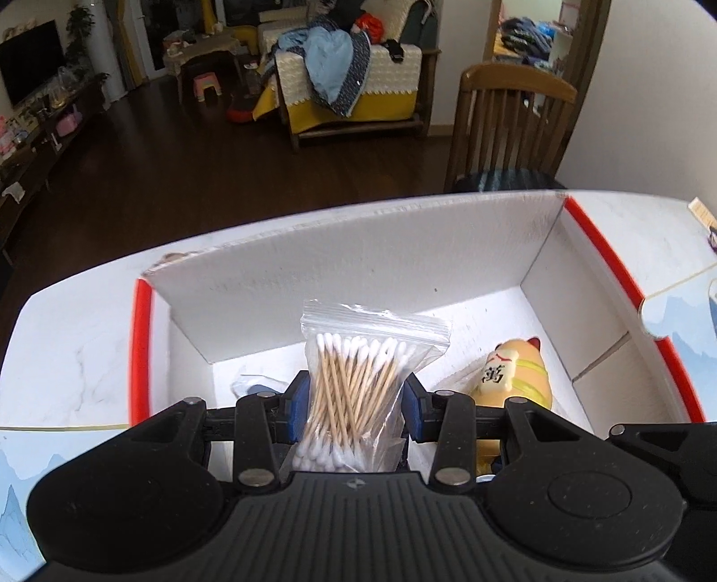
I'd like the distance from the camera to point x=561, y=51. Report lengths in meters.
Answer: I'd say 1.804 metres.
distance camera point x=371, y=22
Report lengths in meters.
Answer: Approximately 1.260 metres.
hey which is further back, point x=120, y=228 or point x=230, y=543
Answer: The farther one is point x=120, y=228.
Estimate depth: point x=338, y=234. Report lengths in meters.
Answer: Point x=338, y=234 sits about 0.176 metres away.
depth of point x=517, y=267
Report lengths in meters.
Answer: 0.251 metres from the camera.
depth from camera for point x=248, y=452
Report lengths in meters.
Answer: The depth is 0.067 metres.
